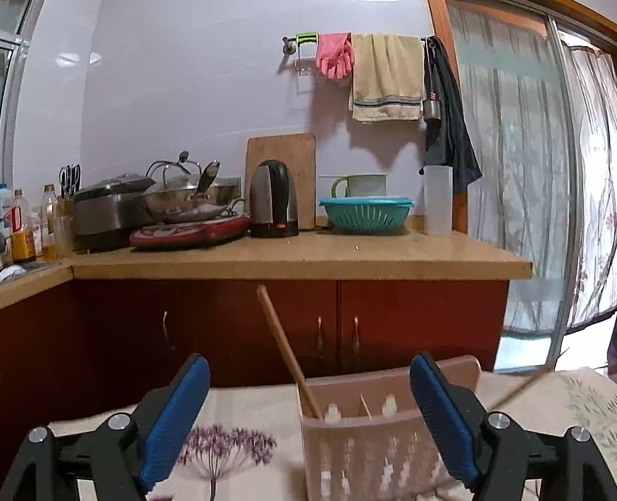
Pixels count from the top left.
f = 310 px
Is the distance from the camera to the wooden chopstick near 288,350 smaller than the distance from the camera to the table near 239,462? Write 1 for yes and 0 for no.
1

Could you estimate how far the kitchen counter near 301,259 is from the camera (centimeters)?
Approximately 59.1 cm.

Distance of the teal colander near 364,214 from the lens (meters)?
It's roughly 0.856 m from the lens.

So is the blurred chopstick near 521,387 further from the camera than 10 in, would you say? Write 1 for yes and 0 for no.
1

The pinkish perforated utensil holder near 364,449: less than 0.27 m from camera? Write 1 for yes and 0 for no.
1

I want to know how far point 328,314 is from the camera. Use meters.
It's 0.608 m away.

